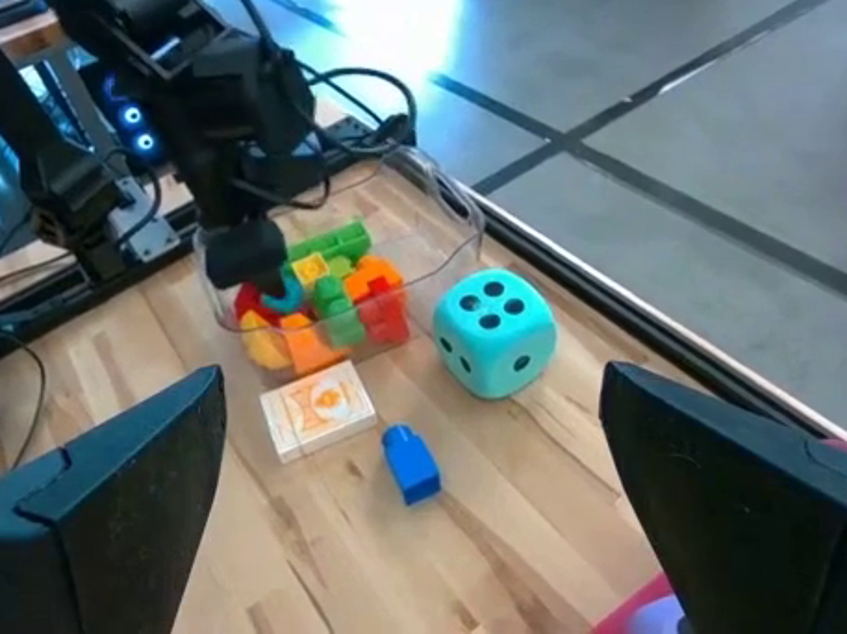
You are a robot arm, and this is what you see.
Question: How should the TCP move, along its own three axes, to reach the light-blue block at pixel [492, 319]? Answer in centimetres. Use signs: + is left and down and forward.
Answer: [-8.8, 13.9, 36.6]

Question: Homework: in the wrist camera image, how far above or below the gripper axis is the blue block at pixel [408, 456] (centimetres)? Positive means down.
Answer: 23.1

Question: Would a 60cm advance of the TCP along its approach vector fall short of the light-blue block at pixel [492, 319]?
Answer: No.

